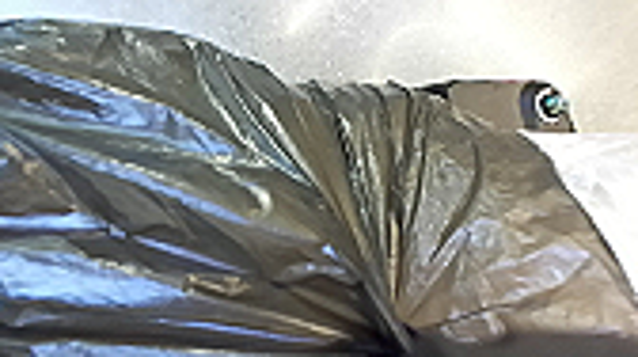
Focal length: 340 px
the spot at (229, 93) distance to camera: 14.7 cm
trash bag pixel: (237, 180)
